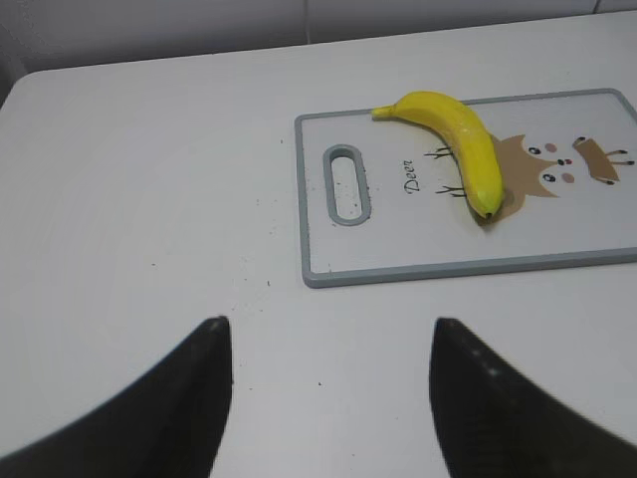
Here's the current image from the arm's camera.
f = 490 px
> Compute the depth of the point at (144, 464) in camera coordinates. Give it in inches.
2.7 inches
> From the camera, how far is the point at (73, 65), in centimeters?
68.0 centimeters
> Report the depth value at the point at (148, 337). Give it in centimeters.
38.0 centimeters
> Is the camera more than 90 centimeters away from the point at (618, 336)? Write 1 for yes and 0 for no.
0
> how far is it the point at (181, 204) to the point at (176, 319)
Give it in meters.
0.125 meters
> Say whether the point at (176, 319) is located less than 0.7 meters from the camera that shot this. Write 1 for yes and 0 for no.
1
